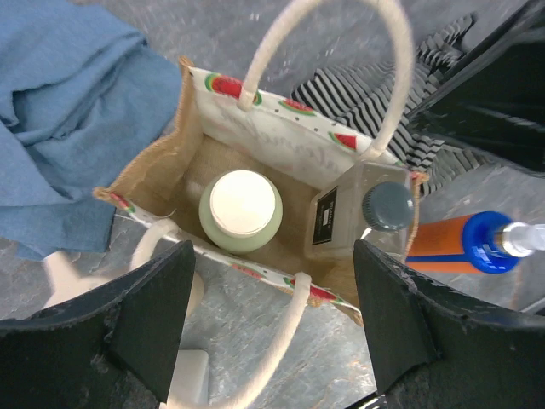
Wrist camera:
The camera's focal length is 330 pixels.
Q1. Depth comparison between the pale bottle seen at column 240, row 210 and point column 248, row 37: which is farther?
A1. point column 248, row 37

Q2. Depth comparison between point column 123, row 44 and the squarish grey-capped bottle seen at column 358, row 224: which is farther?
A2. point column 123, row 44

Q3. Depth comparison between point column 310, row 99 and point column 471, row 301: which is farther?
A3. point column 310, row 99

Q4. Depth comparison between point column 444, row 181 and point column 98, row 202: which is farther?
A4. point column 444, row 181

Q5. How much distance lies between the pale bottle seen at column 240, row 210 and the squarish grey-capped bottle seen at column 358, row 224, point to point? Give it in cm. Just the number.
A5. 8.5

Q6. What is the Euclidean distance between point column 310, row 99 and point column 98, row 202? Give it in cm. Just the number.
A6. 26.2

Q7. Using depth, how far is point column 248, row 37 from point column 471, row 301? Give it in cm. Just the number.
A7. 43.8

